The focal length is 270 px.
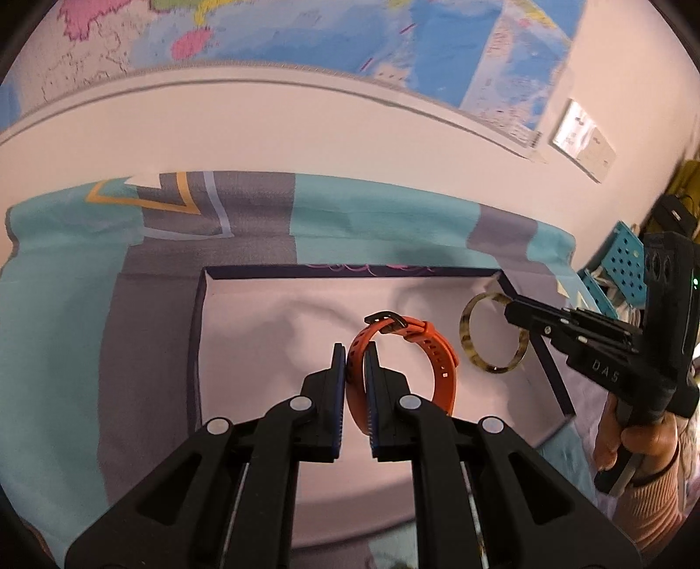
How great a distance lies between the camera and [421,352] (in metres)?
0.212

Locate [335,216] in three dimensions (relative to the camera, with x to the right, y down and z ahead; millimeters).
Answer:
(-19, -73, 289)

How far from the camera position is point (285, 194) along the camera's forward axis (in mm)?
257

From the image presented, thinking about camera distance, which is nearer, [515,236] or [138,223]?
[138,223]

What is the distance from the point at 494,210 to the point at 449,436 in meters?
0.385

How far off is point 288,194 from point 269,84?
4.50 inches

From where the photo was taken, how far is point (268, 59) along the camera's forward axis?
164 millimetres

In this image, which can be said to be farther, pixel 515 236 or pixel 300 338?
pixel 515 236

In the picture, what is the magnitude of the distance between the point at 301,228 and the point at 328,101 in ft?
0.454

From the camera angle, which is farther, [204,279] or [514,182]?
[514,182]

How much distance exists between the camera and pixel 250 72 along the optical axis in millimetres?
169

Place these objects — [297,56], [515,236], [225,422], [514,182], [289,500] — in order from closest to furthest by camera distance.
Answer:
[289,500], [225,422], [297,56], [514,182], [515,236]

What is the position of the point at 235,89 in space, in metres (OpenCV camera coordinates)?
(-0.104, -0.172, 0.177)

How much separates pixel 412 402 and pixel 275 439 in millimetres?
43

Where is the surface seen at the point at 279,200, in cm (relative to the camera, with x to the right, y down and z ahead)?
(-7.4, -8.3, 25.9)

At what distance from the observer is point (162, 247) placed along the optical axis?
205mm

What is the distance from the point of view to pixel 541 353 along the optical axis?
0.716 ft

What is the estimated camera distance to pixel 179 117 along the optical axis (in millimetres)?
177

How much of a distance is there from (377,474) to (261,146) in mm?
292

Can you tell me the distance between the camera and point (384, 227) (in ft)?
1.042

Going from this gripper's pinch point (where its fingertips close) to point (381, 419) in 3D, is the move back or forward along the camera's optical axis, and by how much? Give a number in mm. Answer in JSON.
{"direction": "back", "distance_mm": 57}

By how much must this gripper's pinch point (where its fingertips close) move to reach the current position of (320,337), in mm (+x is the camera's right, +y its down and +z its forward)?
(-24, 6, 67)

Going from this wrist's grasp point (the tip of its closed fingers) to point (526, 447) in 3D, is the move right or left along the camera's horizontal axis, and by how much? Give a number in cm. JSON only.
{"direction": "right", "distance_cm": 4.9}

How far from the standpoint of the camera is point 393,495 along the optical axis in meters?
0.133

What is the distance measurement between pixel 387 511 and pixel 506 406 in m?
0.141

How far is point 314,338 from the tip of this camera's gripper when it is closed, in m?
0.072

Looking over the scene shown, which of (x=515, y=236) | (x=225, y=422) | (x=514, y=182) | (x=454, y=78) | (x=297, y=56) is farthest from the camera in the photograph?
(x=515, y=236)
